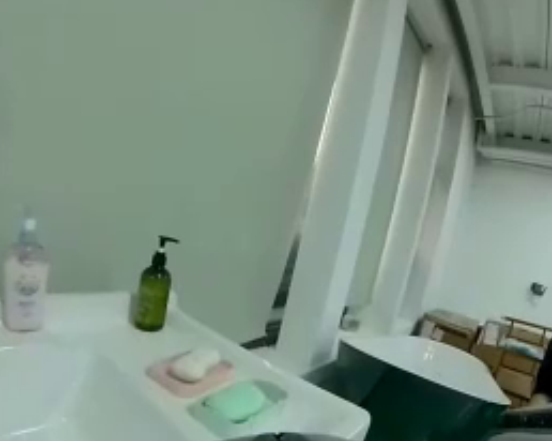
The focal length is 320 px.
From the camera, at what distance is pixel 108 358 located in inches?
17.17

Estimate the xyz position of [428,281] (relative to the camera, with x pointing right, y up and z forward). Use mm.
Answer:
(1417, -531, 2776)

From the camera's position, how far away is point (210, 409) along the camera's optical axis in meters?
0.342

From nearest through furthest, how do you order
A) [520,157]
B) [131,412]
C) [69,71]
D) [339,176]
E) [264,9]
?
1. [131,412]
2. [69,71]
3. [264,9]
4. [339,176]
5. [520,157]

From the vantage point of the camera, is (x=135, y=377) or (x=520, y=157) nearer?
(x=135, y=377)

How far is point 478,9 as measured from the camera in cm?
207.5

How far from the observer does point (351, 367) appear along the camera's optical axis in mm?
1139

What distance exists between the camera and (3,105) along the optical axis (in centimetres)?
53.6

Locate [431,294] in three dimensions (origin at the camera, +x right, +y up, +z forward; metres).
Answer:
(1.519, -0.684, 2.905)

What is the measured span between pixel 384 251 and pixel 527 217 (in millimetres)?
2565

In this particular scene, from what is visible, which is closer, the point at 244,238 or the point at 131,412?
the point at 131,412

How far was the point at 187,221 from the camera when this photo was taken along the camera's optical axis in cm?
97.0

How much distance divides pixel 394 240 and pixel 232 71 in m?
1.690

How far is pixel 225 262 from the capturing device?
113.1 cm

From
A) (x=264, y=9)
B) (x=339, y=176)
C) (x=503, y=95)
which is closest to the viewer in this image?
(x=264, y=9)

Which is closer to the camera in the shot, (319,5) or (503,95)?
(319,5)

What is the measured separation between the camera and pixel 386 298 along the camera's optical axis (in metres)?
2.202

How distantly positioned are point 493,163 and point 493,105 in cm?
86.7

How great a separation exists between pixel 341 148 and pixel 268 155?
38.2 cm

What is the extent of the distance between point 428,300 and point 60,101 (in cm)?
316.4

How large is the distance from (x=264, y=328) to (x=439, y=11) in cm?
229.9

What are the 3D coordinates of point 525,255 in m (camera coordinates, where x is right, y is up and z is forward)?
(3.020, -0.324, 3.339)

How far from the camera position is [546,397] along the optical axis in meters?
1.004
